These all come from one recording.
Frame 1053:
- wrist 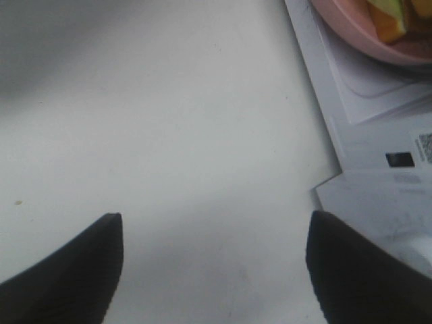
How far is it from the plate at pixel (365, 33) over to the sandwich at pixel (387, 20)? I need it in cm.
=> 5.5
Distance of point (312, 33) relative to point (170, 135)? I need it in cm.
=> 14.6
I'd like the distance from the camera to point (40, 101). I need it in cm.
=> 25.2
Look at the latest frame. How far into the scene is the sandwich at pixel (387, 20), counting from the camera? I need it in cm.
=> 28.6
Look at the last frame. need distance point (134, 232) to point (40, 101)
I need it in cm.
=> 12.2
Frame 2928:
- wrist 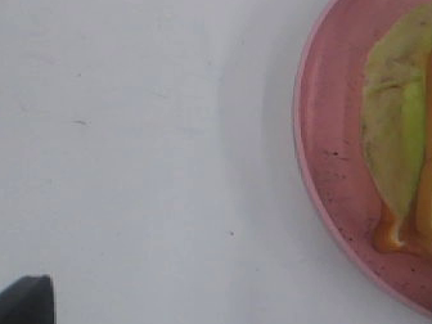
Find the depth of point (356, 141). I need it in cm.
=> 34.2
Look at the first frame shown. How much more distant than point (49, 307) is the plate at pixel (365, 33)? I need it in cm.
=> 18.3
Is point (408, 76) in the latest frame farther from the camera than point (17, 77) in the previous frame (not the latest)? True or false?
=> true
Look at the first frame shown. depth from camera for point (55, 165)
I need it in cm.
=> 25.2
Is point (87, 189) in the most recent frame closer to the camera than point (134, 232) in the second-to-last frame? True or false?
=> false
